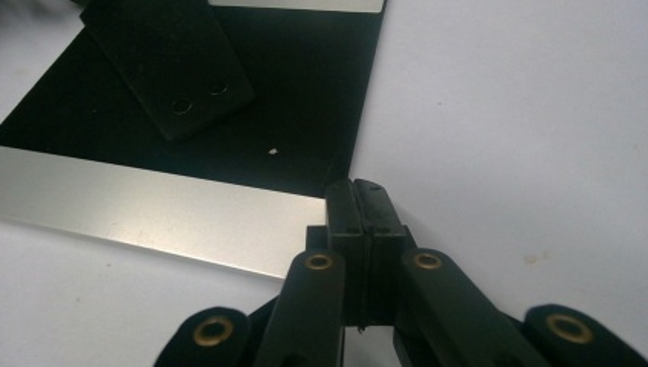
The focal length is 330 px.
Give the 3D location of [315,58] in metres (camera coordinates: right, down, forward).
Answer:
(-0.003, -0.055, 0.147)

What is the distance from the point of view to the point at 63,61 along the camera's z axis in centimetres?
16.9

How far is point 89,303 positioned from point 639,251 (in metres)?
0.174

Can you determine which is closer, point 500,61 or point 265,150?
point 265,150

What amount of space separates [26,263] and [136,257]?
0.138 feet

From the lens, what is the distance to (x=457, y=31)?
0.155m

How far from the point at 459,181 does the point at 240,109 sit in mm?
87

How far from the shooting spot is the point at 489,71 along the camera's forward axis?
141 mm

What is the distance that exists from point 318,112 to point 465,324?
3.57 inches

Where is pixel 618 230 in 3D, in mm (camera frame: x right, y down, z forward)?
(93, 15, 104)

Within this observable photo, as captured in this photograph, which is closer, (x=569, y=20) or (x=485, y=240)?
(x=485, y=240)

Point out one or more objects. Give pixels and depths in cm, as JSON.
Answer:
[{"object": "silvery strip", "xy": [153, 202], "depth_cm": 10.4}]

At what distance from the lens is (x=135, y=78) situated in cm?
14.8

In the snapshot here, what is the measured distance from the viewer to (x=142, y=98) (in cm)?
13.8

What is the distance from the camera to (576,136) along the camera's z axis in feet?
0.399

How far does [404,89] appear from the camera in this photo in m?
0.141

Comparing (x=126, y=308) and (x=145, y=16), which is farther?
(x=145, y=16)

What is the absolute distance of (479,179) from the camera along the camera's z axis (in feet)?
0.384
